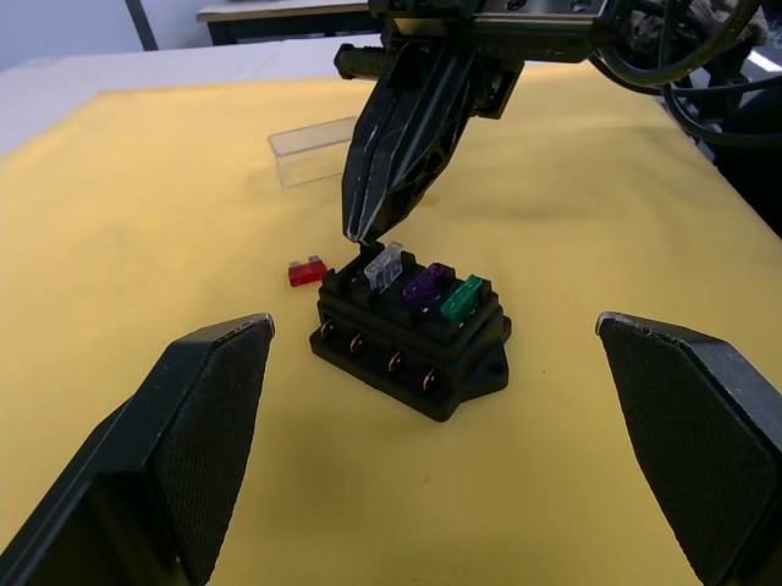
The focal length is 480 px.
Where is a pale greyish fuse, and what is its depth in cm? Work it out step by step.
Position in the image: (383, 265)
Edges: (369, 284), (402, 251)
Size in the image = sqrt((402 - 369)^2 + (284 - 251)^2) = 47 px
Real size ≈ 1.7 cm
Distance from the camera = focal length * real size / size in the image = 480 * 1.7 / 47 = 17.4 cm
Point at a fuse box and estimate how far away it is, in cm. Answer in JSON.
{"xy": [411, 336], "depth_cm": 15.4}
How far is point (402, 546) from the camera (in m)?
0.123
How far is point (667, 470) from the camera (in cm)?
7.8
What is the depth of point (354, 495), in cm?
13.4
